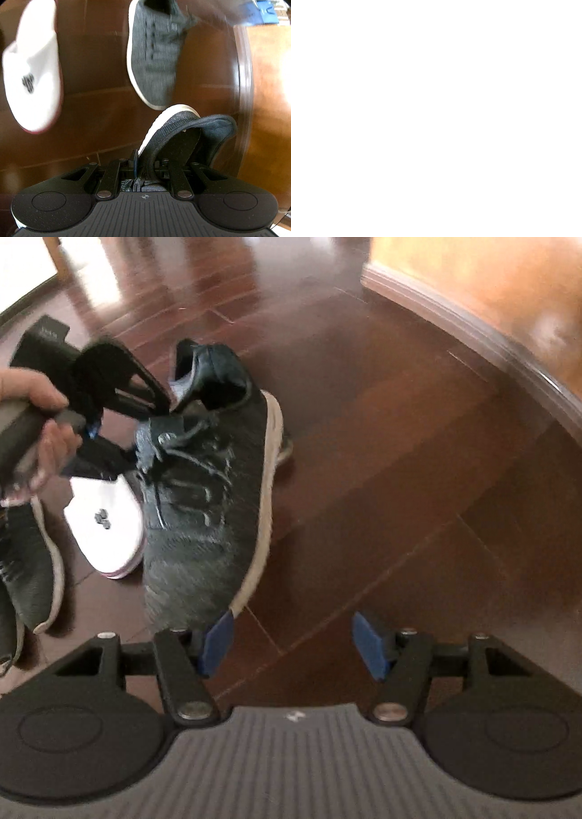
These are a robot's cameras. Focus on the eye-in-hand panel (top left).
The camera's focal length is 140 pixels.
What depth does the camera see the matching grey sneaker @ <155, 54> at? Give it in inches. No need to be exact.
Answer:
9 in
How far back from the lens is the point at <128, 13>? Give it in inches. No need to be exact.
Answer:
10 in
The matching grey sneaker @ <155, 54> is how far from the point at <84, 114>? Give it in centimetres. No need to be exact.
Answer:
18 cm
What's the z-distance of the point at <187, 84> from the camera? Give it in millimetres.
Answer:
368 mm
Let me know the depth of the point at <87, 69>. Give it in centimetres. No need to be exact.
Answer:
23 cm
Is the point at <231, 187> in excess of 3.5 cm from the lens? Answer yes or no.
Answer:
Yes
